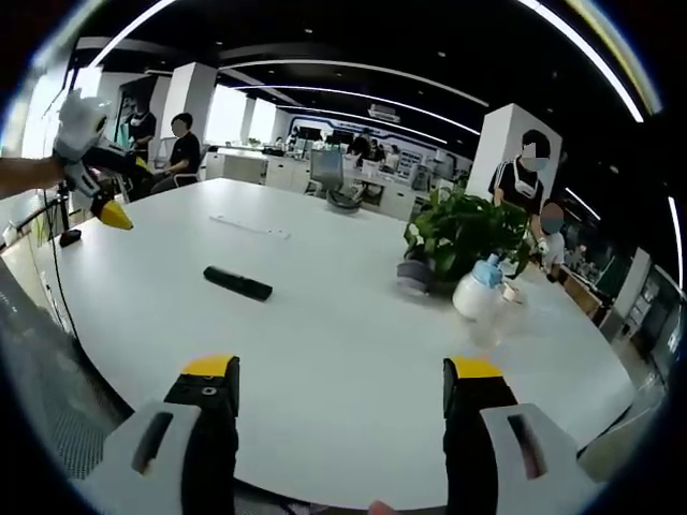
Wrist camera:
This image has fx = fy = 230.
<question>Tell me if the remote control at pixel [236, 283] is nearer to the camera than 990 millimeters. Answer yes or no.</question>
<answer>Yes.</answer>
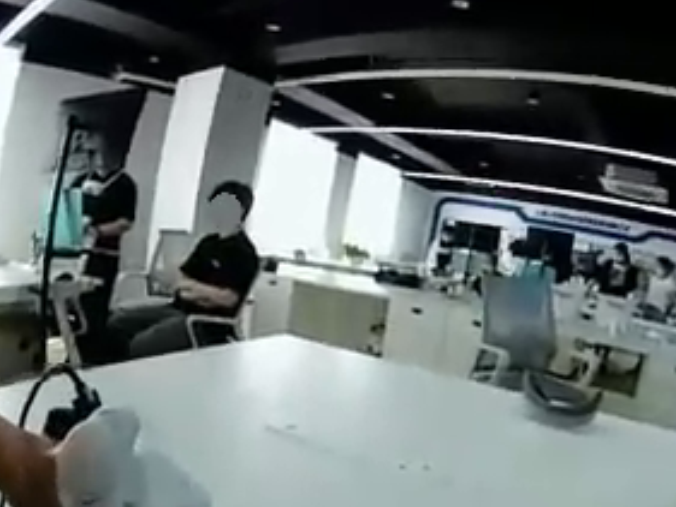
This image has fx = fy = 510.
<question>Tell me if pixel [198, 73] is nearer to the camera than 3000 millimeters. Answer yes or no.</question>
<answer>No.</answer>
